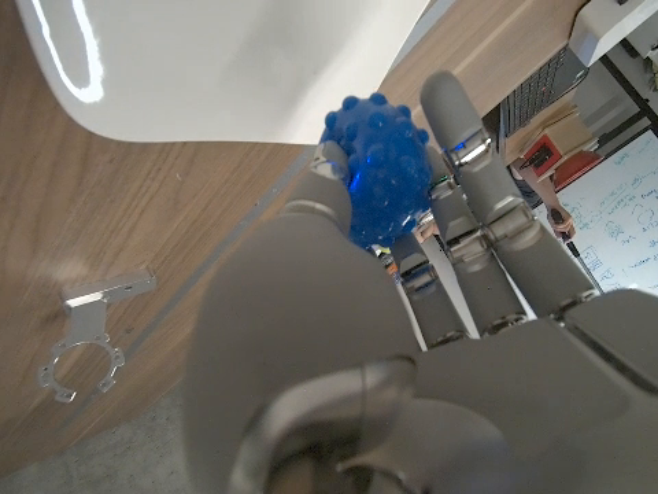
Input: Distance of the spot at pixel (598, 238) from the lens?
A: 6.560 m
B: 1.469 m
C: 3.104 m
D: 13.864 m
Output: B: 1.469 m
Input: What's the spatial distance between the spot at pixel (498, 43) and the spot at pixel (77, 231)?
A: 0.145 m
B: 0.083 m
C: 0.438 m
D: 0.252 m
Output: C: 0.438 m
Input: From the camera, how far is the spot at pixel (374, 19)?
A: 0.127 m
B: 0.213 m
Output: B: 0.213 m
Input: Depth-wise, which is further back, the spot at pixel (77, 231) or the spot at pixel (614, 194)?
A: the spot at pixel (77, 231)
B: the spot at pixel (614, 194)
Output: B: the spot at pixel (614, 194)
Input: How far back from the lens is the spot at pixel (625, 169)?
A: 0.902 m
B: 1.401 m
Output: B: 1.401 m
Input: The spot at pixel (263, 55) — depth?
A: 0.200 m
B: 0.092 m
Output: A: 0.200 m
Input: What's the distance between the spot at pixel (263, 55) and the spot at pixel (598, 238)?
A: 3.930 m
B: 1.981 m
Output: B: 1.981 m
Input: need distance the spot at pixel (374, 19) to the spot at pixel (614, 194)
A: 1.932 m
B: 1.126 m
C: 3.316 m
Output: A: 1.932 m
